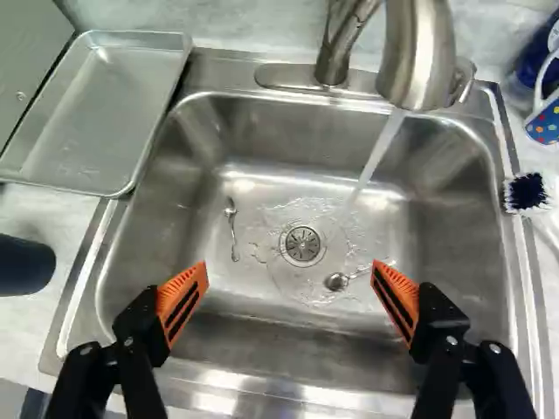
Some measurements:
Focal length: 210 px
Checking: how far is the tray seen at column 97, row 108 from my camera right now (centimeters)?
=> 35.1 cm
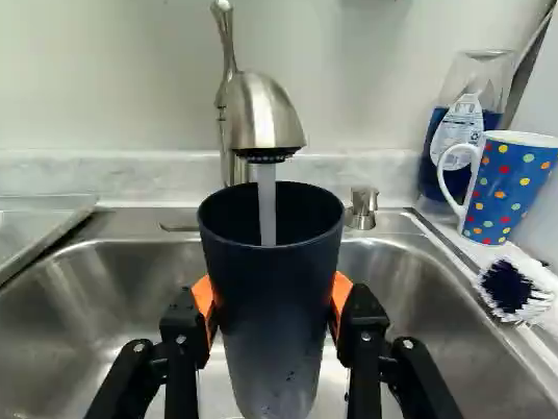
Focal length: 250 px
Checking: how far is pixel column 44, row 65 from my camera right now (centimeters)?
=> 39.5 cm
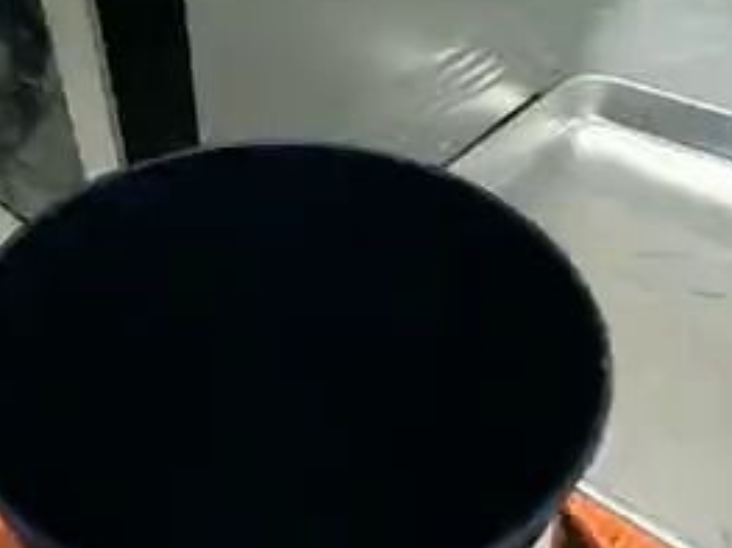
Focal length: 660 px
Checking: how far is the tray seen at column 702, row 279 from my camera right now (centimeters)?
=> 37.0 cm
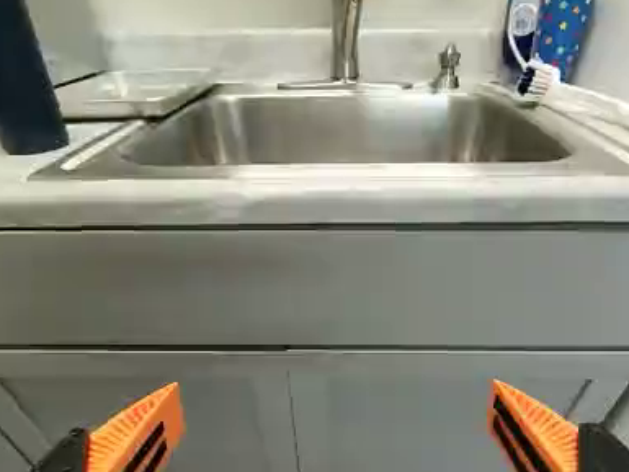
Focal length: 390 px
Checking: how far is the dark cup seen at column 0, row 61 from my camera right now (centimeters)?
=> 45.5 cm
